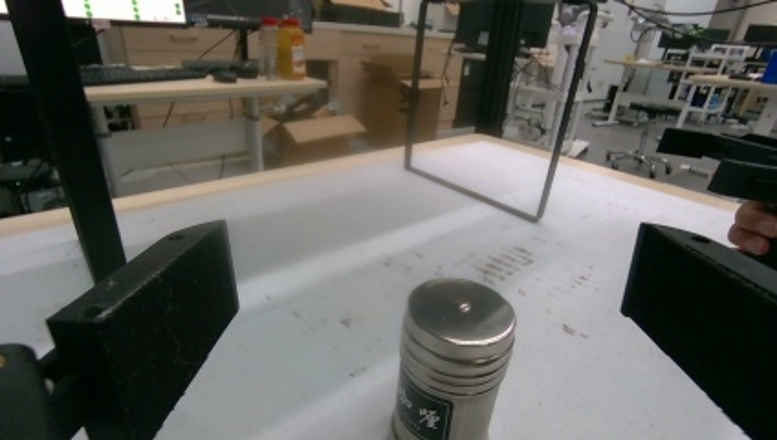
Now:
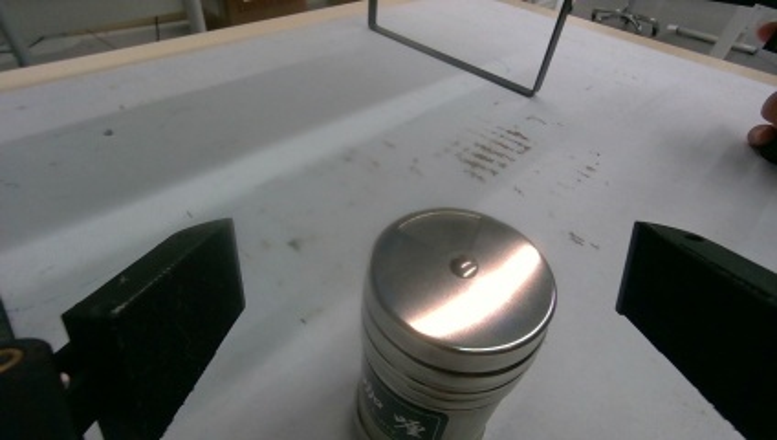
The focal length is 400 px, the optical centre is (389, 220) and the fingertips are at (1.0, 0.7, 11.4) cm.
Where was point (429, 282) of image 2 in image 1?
[443, 312]
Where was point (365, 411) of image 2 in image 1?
[398, 421]
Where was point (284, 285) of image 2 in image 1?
[338, 349]
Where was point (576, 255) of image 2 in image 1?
[567, 342]
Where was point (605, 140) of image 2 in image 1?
[597, 256]
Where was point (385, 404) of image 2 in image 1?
[414, 402]
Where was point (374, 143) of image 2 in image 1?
[407, 254]
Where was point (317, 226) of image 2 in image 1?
[363, 311]
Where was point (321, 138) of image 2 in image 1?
[366, 248]
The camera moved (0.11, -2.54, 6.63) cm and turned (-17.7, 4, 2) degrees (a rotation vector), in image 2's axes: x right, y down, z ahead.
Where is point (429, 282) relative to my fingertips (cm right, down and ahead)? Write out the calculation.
In image 1: (443, 312)
Lens distortion: small
Corrected for the turn = (443, 312) rotated by (17.7, -4, -2) degrees = (415, 185)
Parallax in y = 185 - 282 = -97 px
Pixels from centre = 185 - 220 = -35 px
Depth = (focal length * move down - pixels from centre * move ahead) / parallax = (400 * (-2.54) - (-35) * 6.63) / (-97) = (-1016 - (-232.05)) / (-97) = -783.95 / (-97) = 8.1 cm
Right of the camera = (x - centre x) * depth / focal length = (429 - 389) * 8.1 / 400 = 0.8 cm
Down from the camera = (y - centre y) * depth / focal length = (282 - 220) * 8.1 / 400 = 1.3 cm
Offset = (right, down, depth) - fingertips = (0.8, 1.3, 8.1) - (1.0, 0.7, 11.4) = (-0.2, 0.6, -3.3) cm
Between the fingers? maybe
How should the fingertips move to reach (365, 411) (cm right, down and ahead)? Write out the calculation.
In image 1: (398, 421)
Lens distortion: small
Corrected for the turn = (398, 421) rotated by (17.7, -4, -2) degrees = (375, 283)
Parallax in y = 283 - 411 = -128 px
Pixels from centre = 283 - 220 = 63 px
Depth = (focal length * move down - pixels from centre * move ahead) / parallax = (400 * (-2.54) - 63 * 6.63) / (-128) = (-1016 - 417.69) / (-128) = -1433.69 / (-128) = 11.2 cm
Right of the camera = (x - centre x) * depth / focal length = (365 - 389) * 11.2 / 400 = -0.7 cm
Down from the camera = (y - centre y) * depth / focal length = (411 - 220) * 11.2 / 400 = 5.3 cm
Offset = (right, down, depth) - fingertips = (-0.7, 5.3, 11.2) - (1.0, 0.7, 11.4) = (-1.7, 4.6, -0.2) cm
Between the fingers? no
